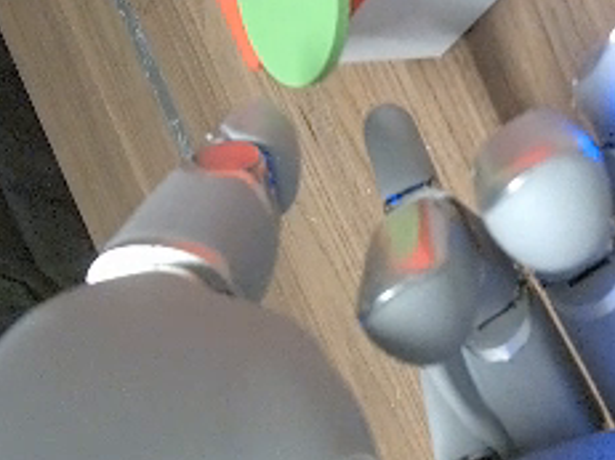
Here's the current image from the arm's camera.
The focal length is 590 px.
Who's farther from the camera here, the spot at x=525, y=9 or the spot at x=75, y=237?
Answer:
the spot at x=75, y=237
How far into the scene is the spot at x=496, y=94, counting from the camera? Give it in inches.
Answer:
8.5 inches
So how far away from us is the spot at x=33, y=190 in this picture? Give it in inches.
Answer:
26.9 inches
Which is closer to where the photo was taken from, the spot at x=137, y=57 or the spot at x=451, y=94?
Answer:
the spot at x=451, y=94
Can you tell how far the spot at x=480, y=126 is from the camera? Give it in inches.
Answer:
8.9 inches
